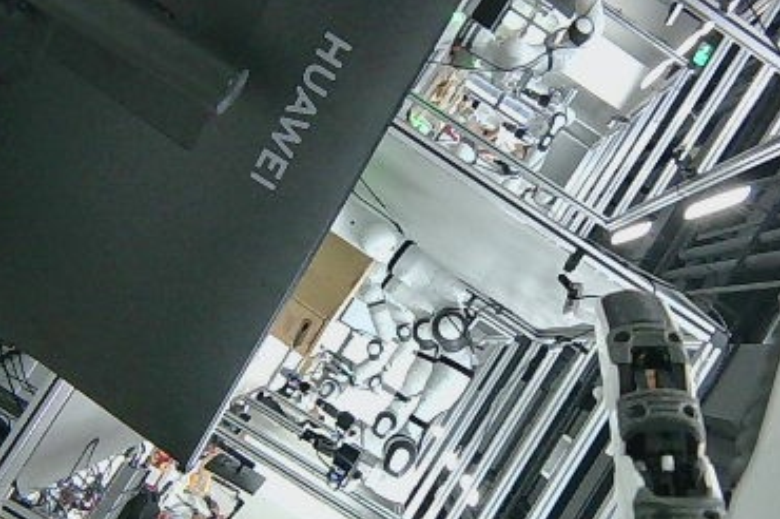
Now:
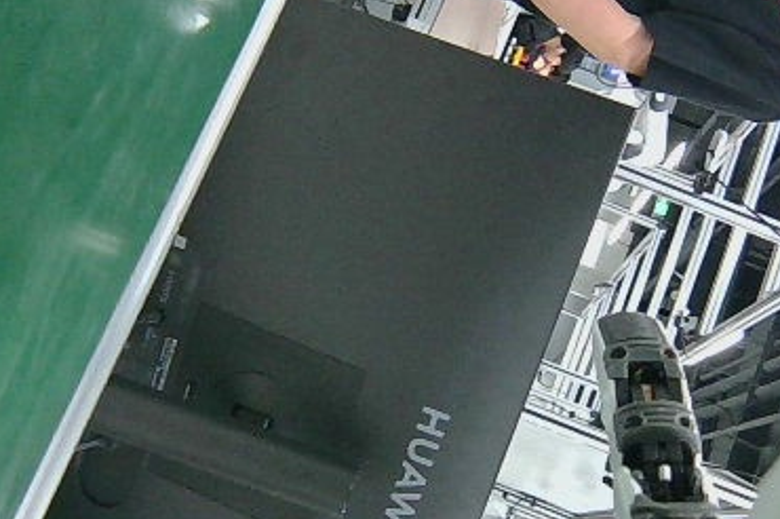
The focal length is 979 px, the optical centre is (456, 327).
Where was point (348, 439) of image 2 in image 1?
[247, 53]
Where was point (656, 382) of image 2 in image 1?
moved
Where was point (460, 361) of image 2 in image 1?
out of view
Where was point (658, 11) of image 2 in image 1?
out of view
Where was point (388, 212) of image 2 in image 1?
out of view
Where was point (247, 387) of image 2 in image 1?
out of view
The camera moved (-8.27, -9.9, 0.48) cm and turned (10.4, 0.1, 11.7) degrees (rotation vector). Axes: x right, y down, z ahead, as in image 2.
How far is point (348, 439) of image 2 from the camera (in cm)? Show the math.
In image 1: (247, 53)
Lens distortion: small
Corrected for the turn = (247, 53) rotated by (-10.4, -0.1, -11.7) degrees = (219, 282)
Disparity in y = 282 - 439 = -157 px
Pixels from centre = 282 - 327 = -45 px
Depth = (focal length * move down - pixels from centre * move ahead) / disparity = (979 * (-9.9) - (-45) * 0.48) / (-157) = (-9692.1 - (-21.6)) / (-157) = -9670.5 / (-157) = 61.6 cm
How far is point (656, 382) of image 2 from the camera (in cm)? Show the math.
In image 1: it moved, so can't triangulate
Depth by eye ≈ 20.8 cm
